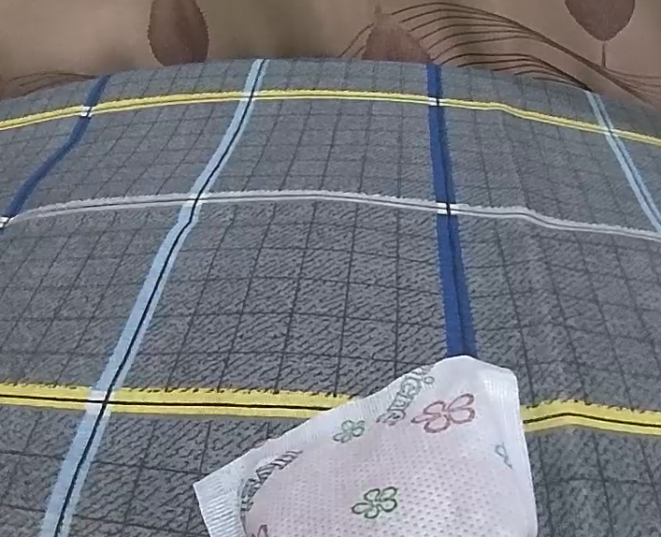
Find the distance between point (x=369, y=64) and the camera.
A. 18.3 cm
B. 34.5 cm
B
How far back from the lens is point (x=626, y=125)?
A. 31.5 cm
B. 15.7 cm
A
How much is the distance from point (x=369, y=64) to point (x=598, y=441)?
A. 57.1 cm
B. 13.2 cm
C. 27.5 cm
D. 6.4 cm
C
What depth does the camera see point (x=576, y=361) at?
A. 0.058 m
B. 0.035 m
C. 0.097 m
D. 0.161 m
D
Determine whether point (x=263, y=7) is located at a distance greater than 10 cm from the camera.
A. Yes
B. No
A
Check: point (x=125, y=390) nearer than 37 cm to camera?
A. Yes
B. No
A
